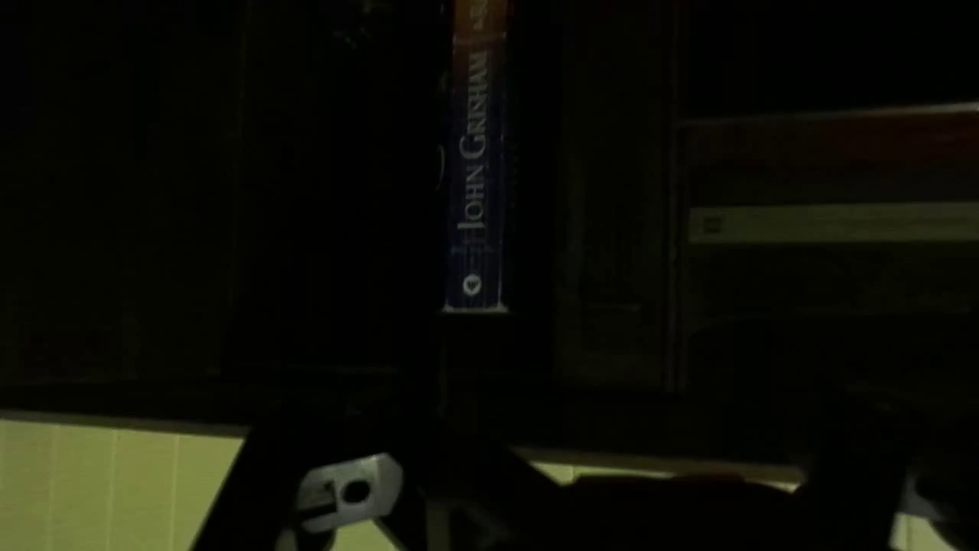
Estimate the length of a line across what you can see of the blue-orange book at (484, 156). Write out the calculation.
True span ≈ 2.7 cm
Edge pixels: (448, 156), (508, 156)
Apparent span = 508 - 448 = 60 px
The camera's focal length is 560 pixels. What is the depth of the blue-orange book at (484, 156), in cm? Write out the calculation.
Depth = focal length · true span / apparent span = 560 · 2.7 / 60 = 25.2 cm
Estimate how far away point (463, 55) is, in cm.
24.3
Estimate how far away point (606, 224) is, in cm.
21.1
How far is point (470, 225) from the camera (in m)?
0.236
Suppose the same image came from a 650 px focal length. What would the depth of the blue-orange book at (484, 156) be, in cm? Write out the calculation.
Depth = focal length · true span / apparent span = 650 · 2.7 / 60 = 29.3 cm
